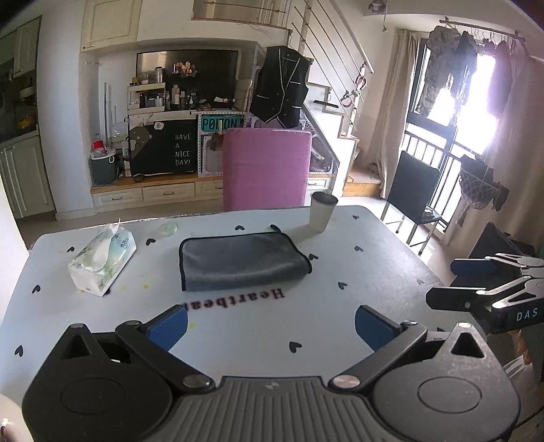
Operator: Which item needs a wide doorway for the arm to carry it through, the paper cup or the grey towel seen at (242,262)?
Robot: The grey towel.
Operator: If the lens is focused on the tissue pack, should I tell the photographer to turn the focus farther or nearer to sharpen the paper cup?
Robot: Farther.
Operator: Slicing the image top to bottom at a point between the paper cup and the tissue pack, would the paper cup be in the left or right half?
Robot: Right.
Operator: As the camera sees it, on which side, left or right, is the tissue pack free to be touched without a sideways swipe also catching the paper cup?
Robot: Left.
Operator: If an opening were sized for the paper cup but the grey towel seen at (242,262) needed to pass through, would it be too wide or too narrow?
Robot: Too narrow.
